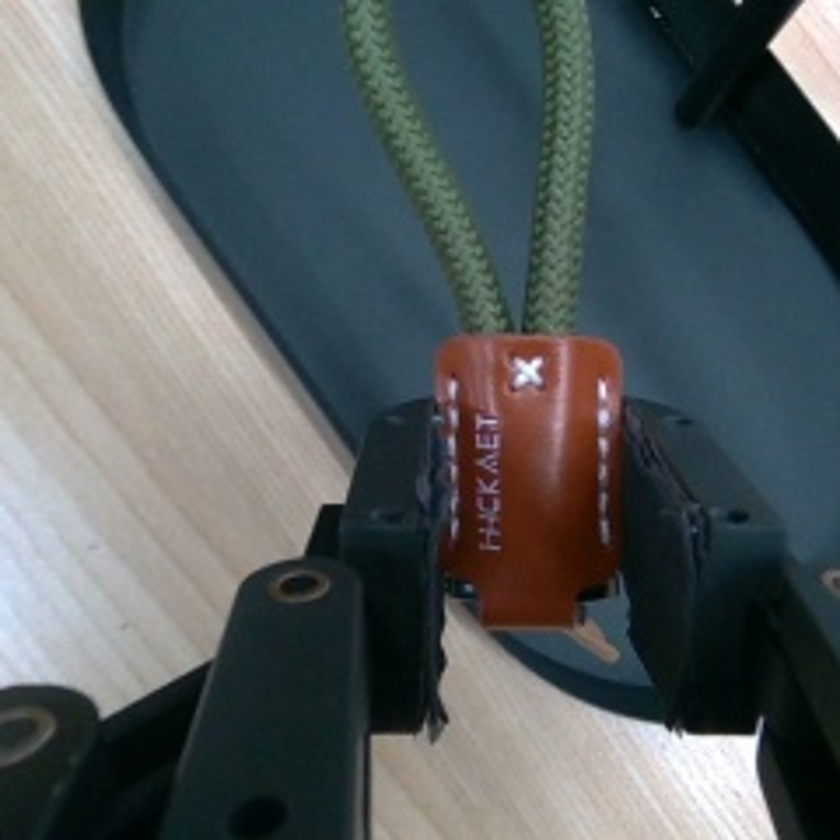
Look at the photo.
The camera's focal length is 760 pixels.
The dark oval tray seen at (768, 306) sits, compared with the brown leather tag, to the right in the photo.
Pushing the brown leather tag to the dark oval tray seen at (768, 306) moves it, in depth from the camera, farther
